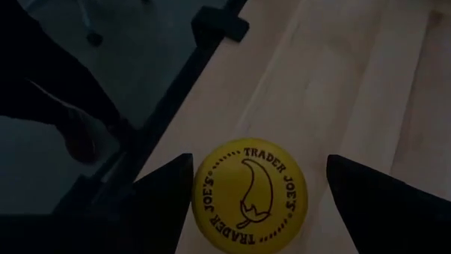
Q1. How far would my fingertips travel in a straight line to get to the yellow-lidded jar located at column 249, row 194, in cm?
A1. From the fingertips, the distance to the yellow-lidded jar located at column 249, row 194 comes to 2.4 centimetres.

